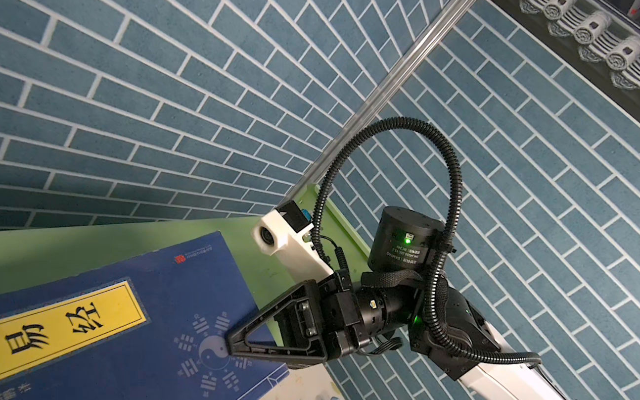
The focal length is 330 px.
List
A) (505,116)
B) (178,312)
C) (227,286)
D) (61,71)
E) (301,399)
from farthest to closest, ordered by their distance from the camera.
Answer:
(505,116), (301,399), (61,71), (227,286), (178,312)

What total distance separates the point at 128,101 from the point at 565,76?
31.66 inches

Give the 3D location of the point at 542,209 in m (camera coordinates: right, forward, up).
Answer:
(0.469, 0.699, -0.022)

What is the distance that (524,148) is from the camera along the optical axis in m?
0.729

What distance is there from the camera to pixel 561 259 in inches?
26.49

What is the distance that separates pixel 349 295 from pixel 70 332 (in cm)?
18.7

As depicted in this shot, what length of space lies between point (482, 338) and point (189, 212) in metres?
0.661

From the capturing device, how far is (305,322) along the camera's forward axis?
0.840 feet

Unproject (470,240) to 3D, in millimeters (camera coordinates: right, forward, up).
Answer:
(349, 763, -93)

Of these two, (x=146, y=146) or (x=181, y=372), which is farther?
(x=146, y=146)

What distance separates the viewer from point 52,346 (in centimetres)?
18.6

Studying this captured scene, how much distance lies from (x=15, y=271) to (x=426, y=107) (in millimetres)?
813

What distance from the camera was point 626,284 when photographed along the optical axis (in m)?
0.618

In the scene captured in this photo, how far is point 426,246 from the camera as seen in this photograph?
0.934 feet

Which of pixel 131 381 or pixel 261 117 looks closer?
pixel 131 381

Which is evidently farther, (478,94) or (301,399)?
(478,94)

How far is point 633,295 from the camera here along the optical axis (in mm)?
611

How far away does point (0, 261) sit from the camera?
22.7 cm

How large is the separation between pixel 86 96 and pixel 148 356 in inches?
15.60

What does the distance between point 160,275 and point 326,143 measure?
27.98 inches

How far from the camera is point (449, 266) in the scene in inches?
30.63

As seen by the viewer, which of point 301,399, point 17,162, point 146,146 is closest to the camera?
point 17,162

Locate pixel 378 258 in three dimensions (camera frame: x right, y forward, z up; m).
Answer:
(0.054, 0.303, -0.053)
